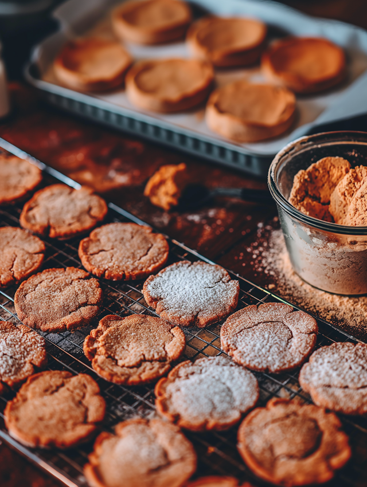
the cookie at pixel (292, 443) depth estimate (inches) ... 18.3
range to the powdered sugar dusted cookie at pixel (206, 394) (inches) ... 19.6
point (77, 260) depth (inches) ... 24.1
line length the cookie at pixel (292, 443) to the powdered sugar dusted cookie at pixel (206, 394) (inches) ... 2.6
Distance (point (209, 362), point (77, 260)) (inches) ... 6.2
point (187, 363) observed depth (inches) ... 20.4
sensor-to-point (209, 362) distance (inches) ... 20.4
